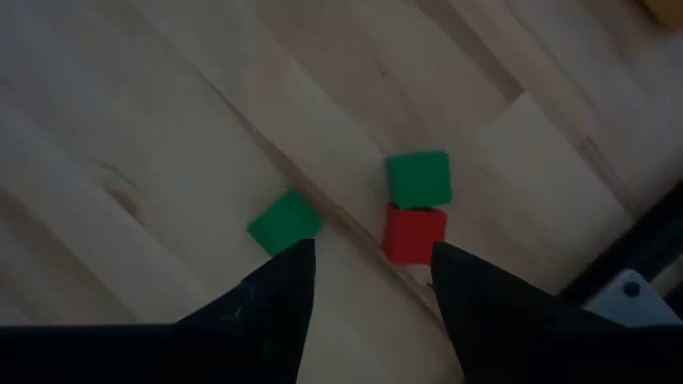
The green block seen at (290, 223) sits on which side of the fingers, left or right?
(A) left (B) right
(A)
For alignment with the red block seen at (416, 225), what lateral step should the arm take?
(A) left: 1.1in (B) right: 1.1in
(B)
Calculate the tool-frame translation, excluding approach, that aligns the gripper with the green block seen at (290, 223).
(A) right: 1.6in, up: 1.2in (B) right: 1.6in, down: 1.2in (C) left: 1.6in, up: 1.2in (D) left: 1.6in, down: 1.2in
(D)
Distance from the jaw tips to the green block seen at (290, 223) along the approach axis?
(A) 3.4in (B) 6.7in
(A)
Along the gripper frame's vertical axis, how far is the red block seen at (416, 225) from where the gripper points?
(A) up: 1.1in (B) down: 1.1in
(B)
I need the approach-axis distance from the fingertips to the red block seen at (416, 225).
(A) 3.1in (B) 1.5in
(A)
